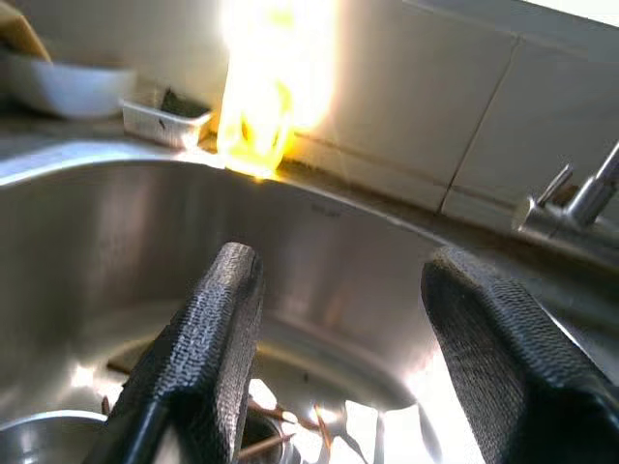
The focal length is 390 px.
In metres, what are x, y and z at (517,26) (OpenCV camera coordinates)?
(0.211, -0.204, 0.396)

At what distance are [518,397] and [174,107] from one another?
45.0cm

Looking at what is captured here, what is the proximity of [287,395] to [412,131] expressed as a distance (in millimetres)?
318

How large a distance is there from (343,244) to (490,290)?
1.140 feet

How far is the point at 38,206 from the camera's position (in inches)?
11.73

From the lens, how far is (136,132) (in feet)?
1.328

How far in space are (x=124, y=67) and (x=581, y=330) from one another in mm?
535

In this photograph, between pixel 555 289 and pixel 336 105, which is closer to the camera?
pixel 555 289

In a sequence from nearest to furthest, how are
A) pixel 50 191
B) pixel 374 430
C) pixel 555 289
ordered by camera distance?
pixel 50 191, pixel 555 289, pixel 374 430

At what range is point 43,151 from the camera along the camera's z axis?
0.329 m

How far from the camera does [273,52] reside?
41.1cm

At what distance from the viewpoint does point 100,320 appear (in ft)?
1.292

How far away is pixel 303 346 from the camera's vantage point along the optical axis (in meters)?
0.467

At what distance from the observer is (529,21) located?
396 millimetres

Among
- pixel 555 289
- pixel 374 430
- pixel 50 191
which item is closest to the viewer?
pixel 50 191

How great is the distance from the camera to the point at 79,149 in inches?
13.77

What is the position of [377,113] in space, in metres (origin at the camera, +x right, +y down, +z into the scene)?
(0.073, -0.123, 0.421)

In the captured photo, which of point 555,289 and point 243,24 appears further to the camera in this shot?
point 243,24

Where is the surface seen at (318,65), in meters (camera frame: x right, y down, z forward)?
(0.009, -0.173, 0.417)

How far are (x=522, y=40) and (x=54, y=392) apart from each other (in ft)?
1.752

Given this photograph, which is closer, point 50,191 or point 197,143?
point 50,191

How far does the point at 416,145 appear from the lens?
0.423 m

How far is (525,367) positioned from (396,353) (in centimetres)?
39.1
